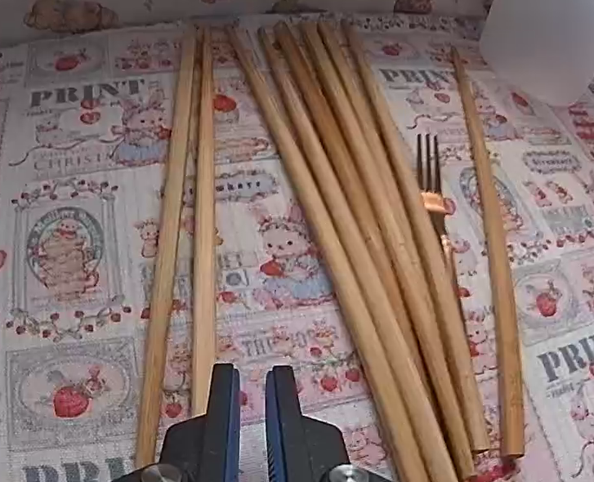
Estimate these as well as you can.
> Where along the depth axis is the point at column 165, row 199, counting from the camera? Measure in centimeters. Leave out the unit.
17.8
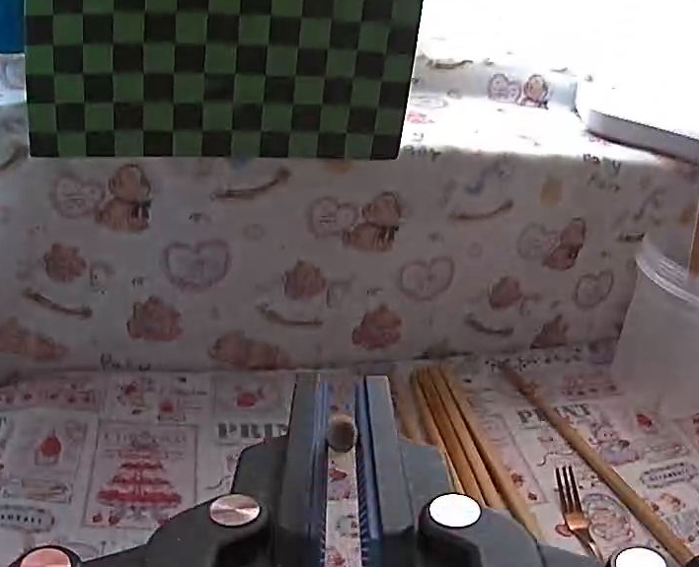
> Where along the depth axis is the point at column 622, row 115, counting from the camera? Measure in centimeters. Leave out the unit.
36.8
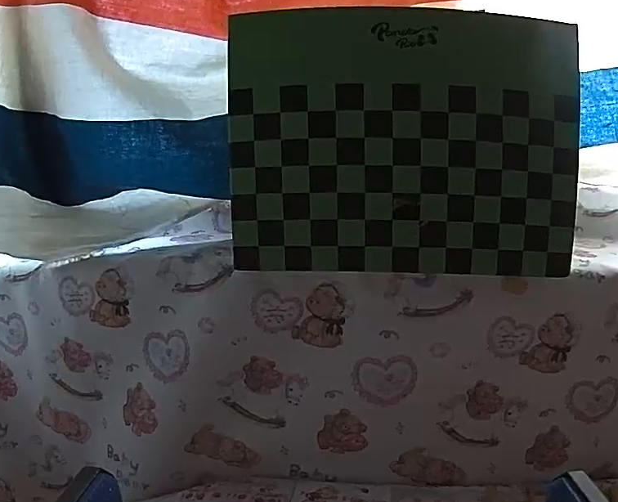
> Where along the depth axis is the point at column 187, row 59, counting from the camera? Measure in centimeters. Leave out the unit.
31.0
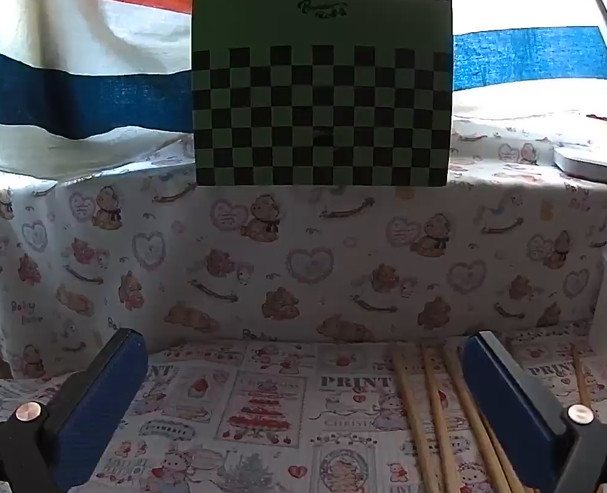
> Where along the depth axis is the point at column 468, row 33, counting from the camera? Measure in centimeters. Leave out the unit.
32.7
